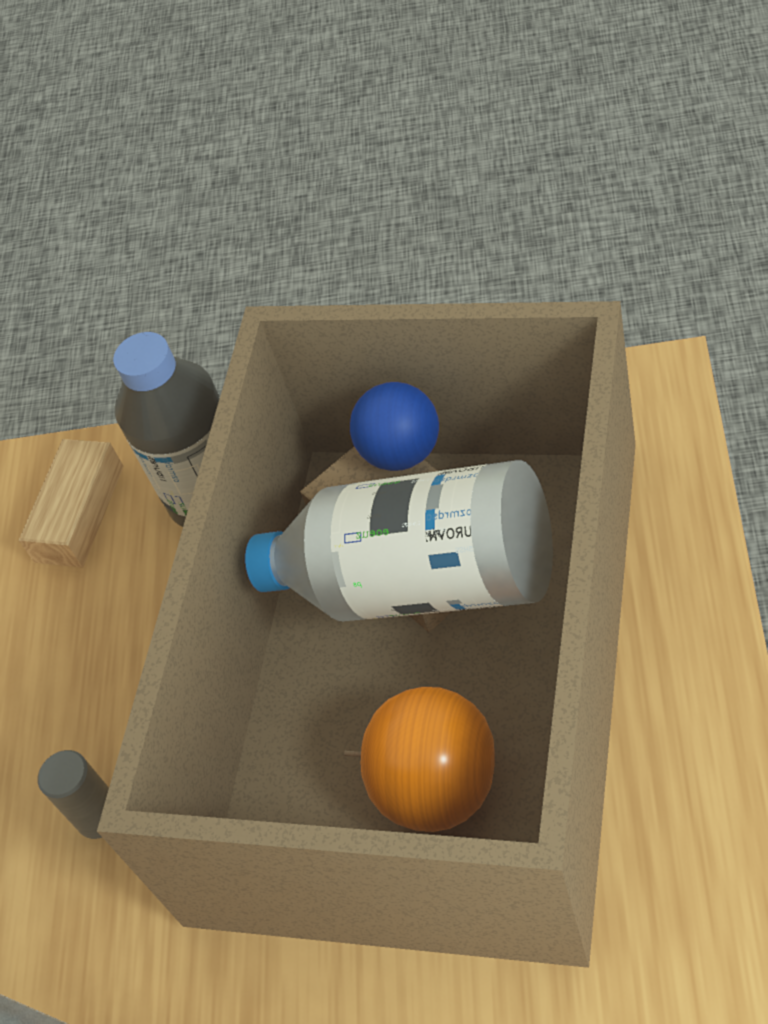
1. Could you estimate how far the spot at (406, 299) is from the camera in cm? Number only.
194.3
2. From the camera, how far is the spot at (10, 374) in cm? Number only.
201.2
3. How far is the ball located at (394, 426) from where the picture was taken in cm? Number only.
76.7
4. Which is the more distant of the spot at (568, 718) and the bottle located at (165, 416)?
bottle located at (165, 416)
